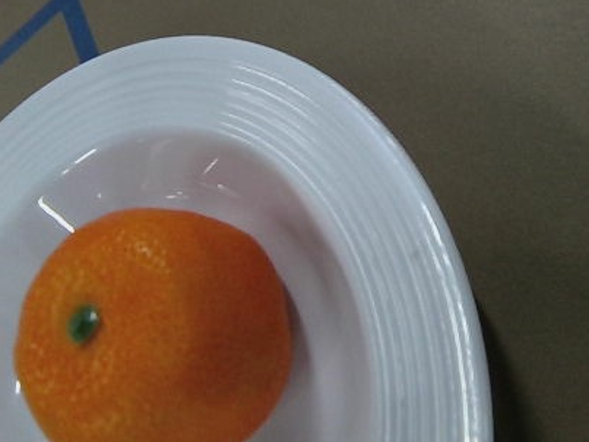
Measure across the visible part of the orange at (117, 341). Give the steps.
Actual size ~ 6.7 cm
Opposite edges: (16, 341), (290, 341)
Size in pixels = 290 - 16 = 274 px
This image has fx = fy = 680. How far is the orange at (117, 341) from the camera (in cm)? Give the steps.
Distance = focal length * actual size / size in pixels = 680 * 6.7 / 274 = 16.6 cm
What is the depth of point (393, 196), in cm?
15.4
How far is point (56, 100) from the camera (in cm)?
21.3
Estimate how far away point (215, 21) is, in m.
0.26
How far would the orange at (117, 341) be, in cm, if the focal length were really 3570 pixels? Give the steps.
Distance = focal length * actual size / size in pixels = 3570 * 6.7 / 274 = 87.3 cm
